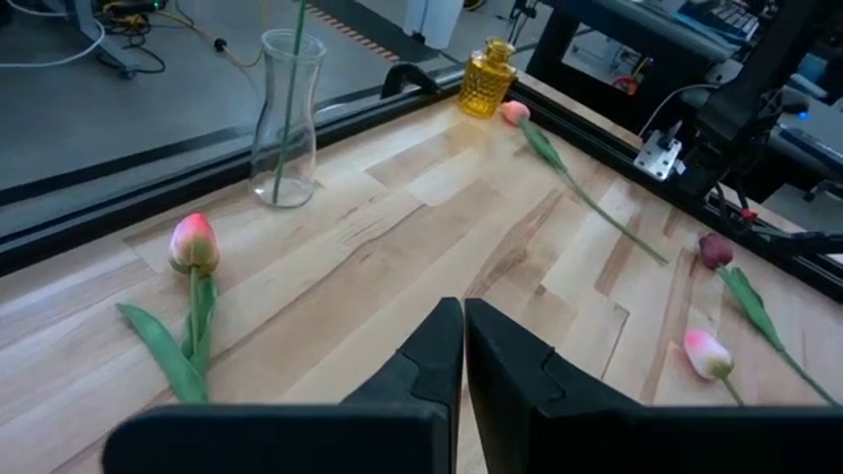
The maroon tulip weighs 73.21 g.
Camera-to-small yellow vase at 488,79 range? I'd estimate 603 mm.
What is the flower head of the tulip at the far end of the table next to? It is next to the yellow vase.
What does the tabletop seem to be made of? Wood
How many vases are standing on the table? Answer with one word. Two
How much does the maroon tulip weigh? 73.21 g
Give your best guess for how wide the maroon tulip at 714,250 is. Around 41 mm, I'd say.
